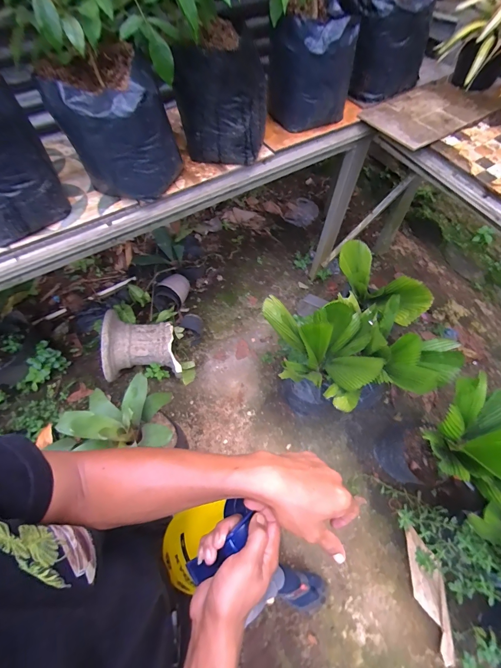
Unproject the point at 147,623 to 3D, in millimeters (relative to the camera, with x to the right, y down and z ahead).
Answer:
(-98, 275, 288)

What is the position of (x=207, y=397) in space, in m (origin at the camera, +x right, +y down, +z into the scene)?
(-0.193, 0.285, 1.373)

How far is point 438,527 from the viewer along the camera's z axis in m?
1.020

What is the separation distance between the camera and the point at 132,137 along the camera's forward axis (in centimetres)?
62.2

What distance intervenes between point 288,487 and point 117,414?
84.7cm

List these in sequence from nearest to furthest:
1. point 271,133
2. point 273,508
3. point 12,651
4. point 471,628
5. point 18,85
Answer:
point 12,651, point 273,508, point 271,133, point 471,628, point 18,85

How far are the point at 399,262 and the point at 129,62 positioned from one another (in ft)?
5.607

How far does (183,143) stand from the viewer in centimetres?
93.0

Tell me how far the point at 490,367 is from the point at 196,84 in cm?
166.0

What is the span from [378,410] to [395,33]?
1.322 m

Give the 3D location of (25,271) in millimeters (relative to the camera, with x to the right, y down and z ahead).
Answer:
(-538, -149, 727)

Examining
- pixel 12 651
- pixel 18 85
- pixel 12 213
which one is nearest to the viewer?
pixel 12 651

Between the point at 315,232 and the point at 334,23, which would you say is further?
the point at 315,232

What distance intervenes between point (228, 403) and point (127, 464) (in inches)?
42.01

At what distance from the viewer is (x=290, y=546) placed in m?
1.116

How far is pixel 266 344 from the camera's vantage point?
1499 millimetres

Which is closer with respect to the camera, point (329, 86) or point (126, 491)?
point (126, 491)

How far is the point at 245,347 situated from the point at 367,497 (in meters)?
0.812

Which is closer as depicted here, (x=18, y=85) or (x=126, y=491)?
(x=126, y=491)

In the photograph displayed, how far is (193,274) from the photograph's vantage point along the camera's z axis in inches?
64.86

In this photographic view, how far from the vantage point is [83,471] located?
320mm

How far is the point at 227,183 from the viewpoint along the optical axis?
82.1cm

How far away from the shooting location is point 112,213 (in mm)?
740
